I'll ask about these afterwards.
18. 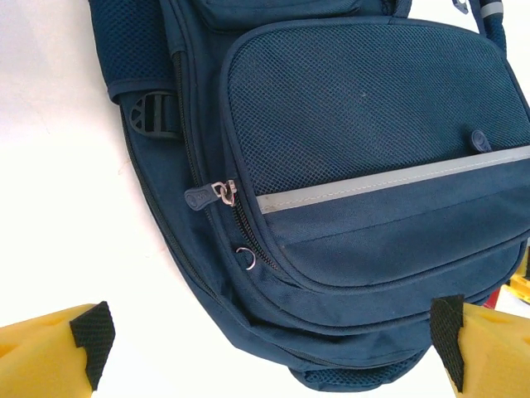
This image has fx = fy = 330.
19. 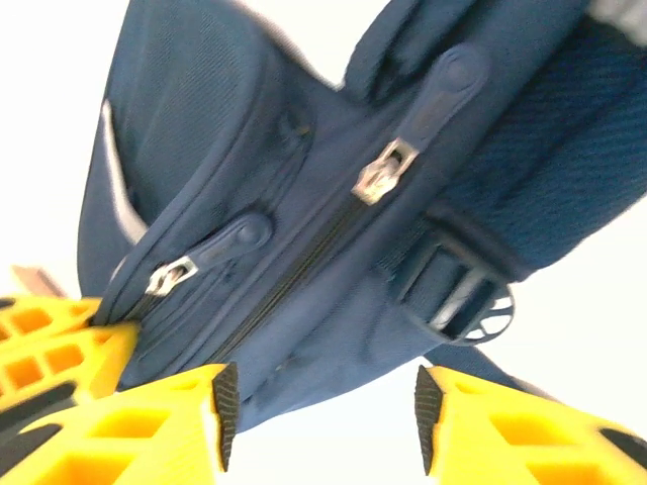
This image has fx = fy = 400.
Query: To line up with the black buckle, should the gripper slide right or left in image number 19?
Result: Right
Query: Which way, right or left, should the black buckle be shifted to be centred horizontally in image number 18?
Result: Right
